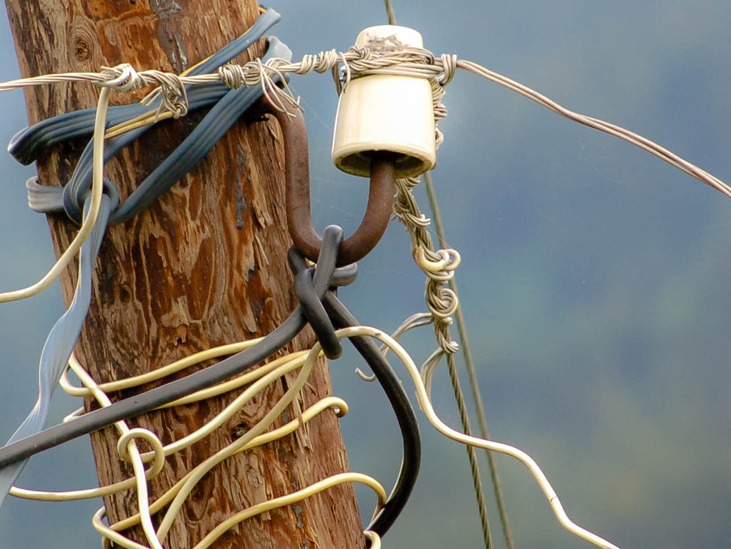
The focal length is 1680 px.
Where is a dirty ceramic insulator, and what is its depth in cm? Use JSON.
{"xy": [386, 113], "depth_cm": 102.8}
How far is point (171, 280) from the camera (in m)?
1.042
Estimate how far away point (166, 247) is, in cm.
104.3
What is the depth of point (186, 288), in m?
1.041
